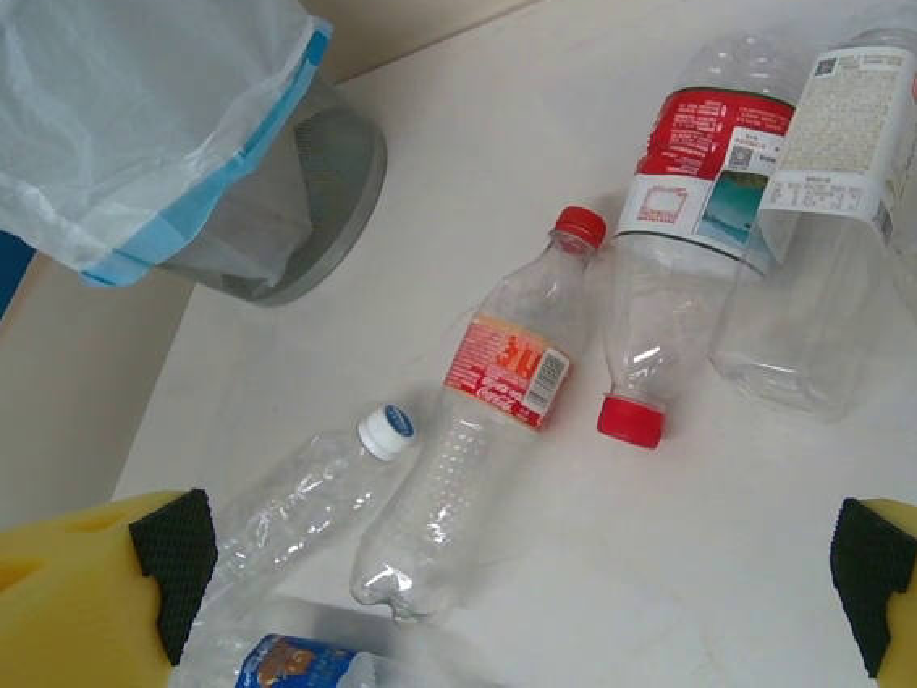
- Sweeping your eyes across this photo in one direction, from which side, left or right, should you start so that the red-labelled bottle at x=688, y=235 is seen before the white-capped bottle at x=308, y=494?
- right
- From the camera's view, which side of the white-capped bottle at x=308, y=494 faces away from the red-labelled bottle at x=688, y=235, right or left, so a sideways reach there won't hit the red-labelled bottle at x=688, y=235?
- left
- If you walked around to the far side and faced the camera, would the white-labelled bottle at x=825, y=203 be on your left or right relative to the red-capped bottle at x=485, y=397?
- left
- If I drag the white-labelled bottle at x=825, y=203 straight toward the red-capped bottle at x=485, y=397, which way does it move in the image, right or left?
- left
